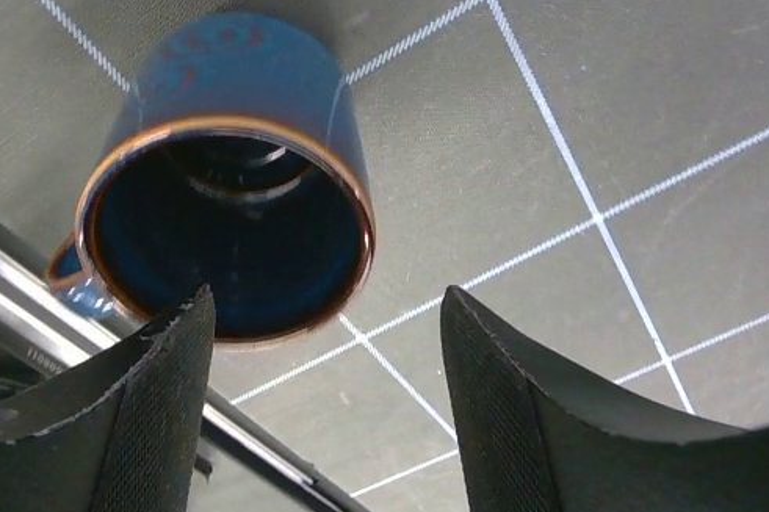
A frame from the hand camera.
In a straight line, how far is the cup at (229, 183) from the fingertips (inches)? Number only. 2.5
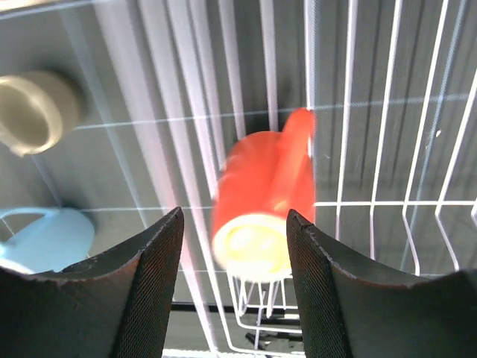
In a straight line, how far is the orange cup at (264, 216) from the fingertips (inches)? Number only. 1.4
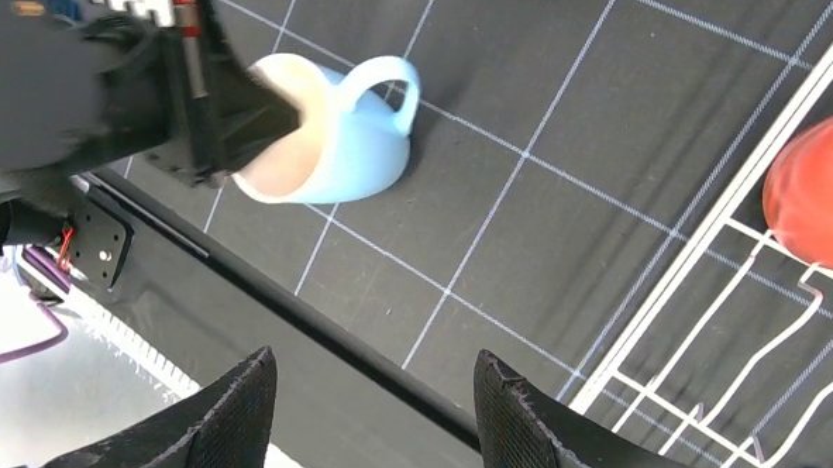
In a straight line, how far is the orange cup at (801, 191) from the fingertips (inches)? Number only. 9.1
